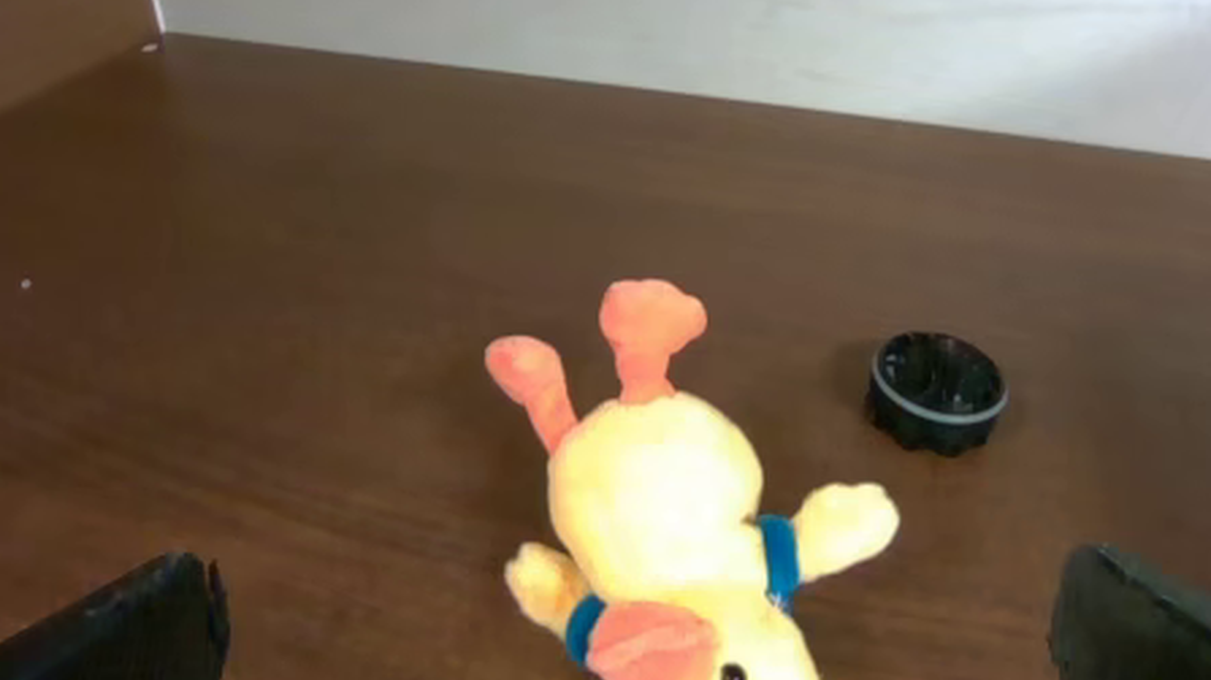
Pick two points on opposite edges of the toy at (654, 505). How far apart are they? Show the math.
Actual span ~ 13.6 cm
Edges: (495, 341), (814, 669)
Span in pixels = sqrt((814 - 495)**2 + (669 - 341)**2) = 458 px
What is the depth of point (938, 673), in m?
0.265
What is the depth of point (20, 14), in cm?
58.1
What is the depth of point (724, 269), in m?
0.445
